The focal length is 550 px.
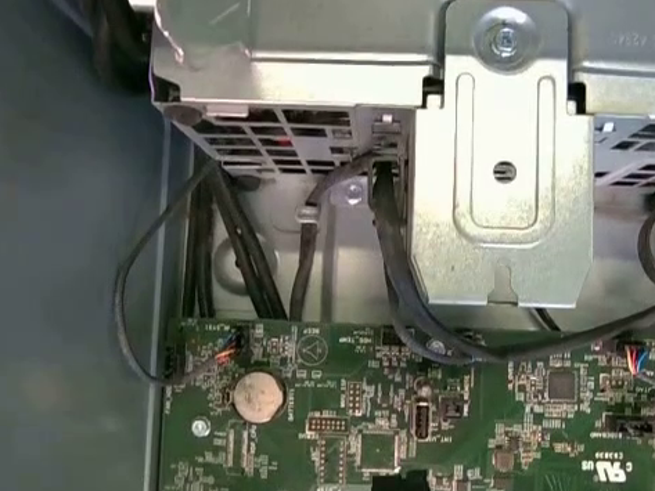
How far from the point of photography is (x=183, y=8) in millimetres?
104

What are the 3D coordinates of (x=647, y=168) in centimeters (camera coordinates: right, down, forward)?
(11.9, -2.9, 19.6)

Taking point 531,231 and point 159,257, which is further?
point 159,257

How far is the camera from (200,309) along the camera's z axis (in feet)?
0.795

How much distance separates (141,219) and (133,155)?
2.4 cm

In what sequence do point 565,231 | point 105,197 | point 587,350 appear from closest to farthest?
point 565,231 → point 105,197 → point 587,350

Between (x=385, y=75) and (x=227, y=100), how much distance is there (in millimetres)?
44

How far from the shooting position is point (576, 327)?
0.750ft

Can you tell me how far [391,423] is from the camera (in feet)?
0.716

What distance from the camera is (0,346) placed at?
133 mm

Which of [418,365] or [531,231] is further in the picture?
[418,365]

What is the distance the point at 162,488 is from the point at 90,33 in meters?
0.170

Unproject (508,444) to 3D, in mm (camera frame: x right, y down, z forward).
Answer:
(73, 81, 213)

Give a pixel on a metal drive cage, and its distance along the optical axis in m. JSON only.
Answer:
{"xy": [483, 112], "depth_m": 0.146}

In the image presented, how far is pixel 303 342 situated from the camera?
8.86 inches

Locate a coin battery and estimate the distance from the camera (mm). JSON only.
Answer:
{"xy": [258, 396], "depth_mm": 218}

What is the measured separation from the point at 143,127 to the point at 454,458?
175mm

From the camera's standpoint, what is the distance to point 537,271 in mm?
140

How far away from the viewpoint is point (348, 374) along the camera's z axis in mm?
222
